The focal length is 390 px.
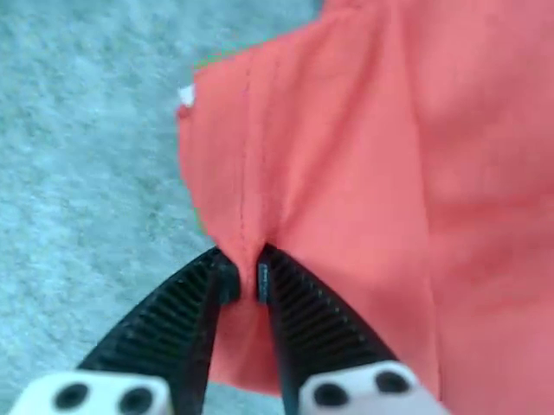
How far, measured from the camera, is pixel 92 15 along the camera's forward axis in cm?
9.6

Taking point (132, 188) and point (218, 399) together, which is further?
point (218, 399)

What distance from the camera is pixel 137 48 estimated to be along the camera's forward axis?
0.324ft

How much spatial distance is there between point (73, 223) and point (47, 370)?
0.084m

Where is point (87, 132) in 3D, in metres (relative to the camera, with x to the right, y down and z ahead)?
(-0.052, -0.020, 0.111)

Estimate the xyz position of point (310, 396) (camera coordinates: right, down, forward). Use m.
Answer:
(0.007, 0.036, 0.073)

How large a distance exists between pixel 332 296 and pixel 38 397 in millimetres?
67

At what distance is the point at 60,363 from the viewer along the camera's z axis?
0.543 ft

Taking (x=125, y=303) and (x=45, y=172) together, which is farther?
(x=125, y=303)

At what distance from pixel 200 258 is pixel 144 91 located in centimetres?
5.0

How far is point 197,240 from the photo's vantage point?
0.125m

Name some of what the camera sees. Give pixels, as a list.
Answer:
- red shirt (346,173)

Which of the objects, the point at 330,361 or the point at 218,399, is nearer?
the point at 330,361

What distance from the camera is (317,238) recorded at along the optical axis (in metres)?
0.129

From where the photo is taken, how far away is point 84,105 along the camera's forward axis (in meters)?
0.108

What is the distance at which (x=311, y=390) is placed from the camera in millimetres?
74

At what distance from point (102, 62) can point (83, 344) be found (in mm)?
113

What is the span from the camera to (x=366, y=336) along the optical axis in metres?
0.091
